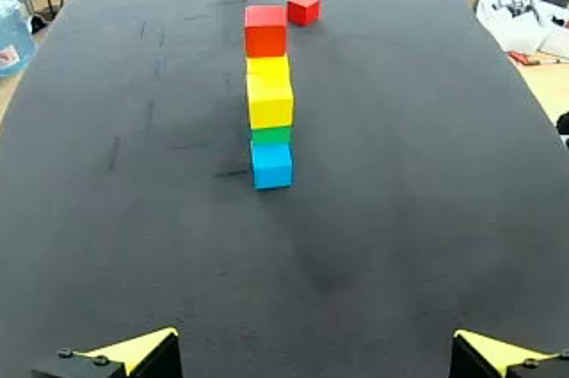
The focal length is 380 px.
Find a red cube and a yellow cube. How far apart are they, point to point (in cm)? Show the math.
Red cube: pixel (267, 27), depth ≈ 25.0 cm
Yellow cube: pixel (271, 93), depth ≈ 25.5 cm
Gap across the image ≈ 5.0 cm
Depth gap = 25.5 - 25.0 = 0.5 cm
Total distance = √(gap across the image² + depth gap²) = √(5.0² + 0.5²) = 5.0 cm
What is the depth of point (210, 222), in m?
0.298
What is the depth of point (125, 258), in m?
0.275
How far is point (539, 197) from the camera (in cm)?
33.5
